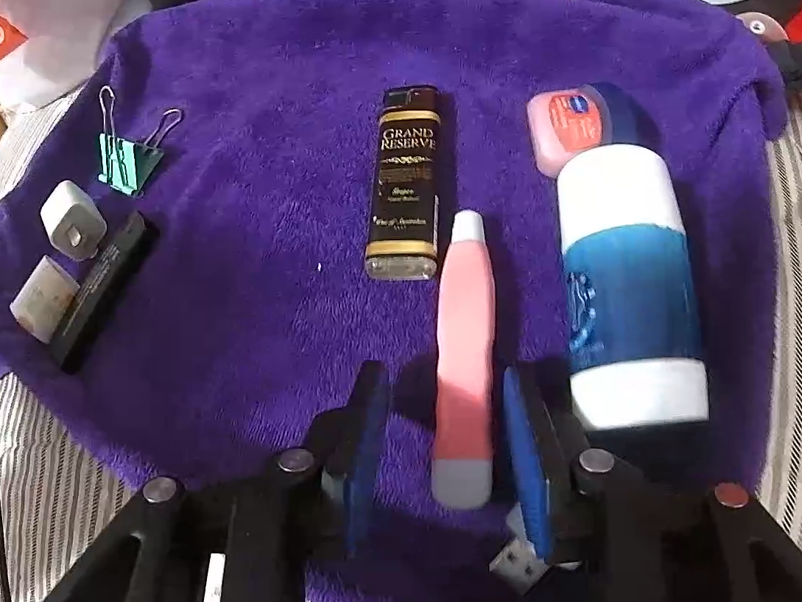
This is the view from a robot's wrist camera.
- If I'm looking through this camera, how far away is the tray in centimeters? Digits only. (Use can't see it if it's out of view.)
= can't see it
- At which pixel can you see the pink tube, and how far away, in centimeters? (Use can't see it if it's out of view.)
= (465, 349), 12 centimeters
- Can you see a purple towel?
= yes
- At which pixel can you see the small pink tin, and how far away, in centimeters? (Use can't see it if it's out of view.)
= (566, 124), 14 centimeters
